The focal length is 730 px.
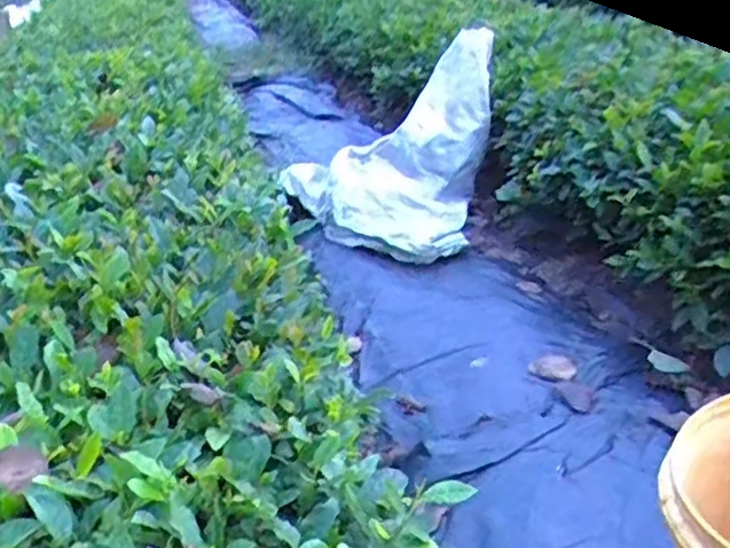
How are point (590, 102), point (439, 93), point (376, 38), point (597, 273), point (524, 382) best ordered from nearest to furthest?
point (524, 382) → point (597, 273) → point (590, 102) → point (439, 93) → point (376, 38)

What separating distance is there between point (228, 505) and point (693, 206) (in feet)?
3.070

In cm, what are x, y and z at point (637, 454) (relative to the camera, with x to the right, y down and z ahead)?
(37.3, 24.7, 99.9)

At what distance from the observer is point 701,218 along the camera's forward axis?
3.841 ft

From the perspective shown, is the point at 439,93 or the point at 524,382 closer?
the point at 524,382

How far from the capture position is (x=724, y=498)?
0.726 m

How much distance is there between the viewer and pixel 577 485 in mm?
952

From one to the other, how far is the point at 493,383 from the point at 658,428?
238mm

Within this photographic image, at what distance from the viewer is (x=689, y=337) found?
114.2 cm

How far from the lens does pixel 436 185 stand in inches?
72.25

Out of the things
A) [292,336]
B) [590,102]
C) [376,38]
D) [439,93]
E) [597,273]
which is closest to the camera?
[292,336]

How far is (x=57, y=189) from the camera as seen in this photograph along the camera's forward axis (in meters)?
1.143

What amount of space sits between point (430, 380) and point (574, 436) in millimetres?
245

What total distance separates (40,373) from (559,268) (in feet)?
3.486

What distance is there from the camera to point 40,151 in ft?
4.575

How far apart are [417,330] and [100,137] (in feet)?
2.401

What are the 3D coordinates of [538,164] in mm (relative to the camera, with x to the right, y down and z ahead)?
(386, -244, 1630)

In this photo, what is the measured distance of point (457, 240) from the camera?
160.3 centimetres

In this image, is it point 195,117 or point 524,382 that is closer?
point 524,382

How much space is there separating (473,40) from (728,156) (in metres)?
0.879

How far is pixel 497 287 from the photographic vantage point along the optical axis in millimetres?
1454

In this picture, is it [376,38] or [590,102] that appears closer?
[590,102]

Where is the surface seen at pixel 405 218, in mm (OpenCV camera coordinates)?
(89, -123, 1614)
